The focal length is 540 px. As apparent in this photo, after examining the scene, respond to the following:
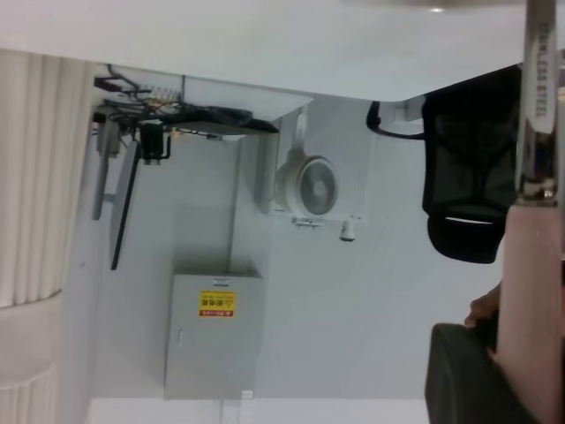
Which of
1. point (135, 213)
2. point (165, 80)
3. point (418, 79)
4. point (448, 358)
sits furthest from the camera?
point (135, 213)

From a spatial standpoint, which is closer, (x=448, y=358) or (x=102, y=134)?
(x=448, y=358)

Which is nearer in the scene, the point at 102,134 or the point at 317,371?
the point at 102,134

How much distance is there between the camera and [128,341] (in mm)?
2752

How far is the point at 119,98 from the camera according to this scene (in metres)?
1.349

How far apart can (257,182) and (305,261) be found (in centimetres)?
49.8

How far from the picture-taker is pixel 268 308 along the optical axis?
2865 millimetres

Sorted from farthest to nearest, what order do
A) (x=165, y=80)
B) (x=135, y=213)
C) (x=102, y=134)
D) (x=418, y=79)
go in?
(x=135, y=213), (x=102, y=134), (x=165, y=80), (x=418, y=79)

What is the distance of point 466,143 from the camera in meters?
2.107

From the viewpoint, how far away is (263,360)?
288.0cm

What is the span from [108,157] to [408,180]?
68.45 inches

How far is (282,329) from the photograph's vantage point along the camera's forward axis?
288.6 cm

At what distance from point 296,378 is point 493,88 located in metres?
1.772

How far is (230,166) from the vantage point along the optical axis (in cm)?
277.0

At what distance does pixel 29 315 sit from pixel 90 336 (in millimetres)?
2017

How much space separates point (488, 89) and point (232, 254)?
145.5cm

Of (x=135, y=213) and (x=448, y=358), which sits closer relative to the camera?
(x=448, y=358)

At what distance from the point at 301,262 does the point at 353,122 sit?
0.808 metres

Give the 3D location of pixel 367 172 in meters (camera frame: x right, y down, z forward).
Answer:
(0.431, -0.214, 2.596)

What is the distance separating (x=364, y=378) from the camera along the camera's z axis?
299.1cm

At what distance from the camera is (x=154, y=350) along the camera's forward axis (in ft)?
9.102

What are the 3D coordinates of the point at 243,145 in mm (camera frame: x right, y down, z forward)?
(-182, -369, 2761)

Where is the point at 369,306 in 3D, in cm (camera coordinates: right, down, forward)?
(50.1, 49.8, 296.4)
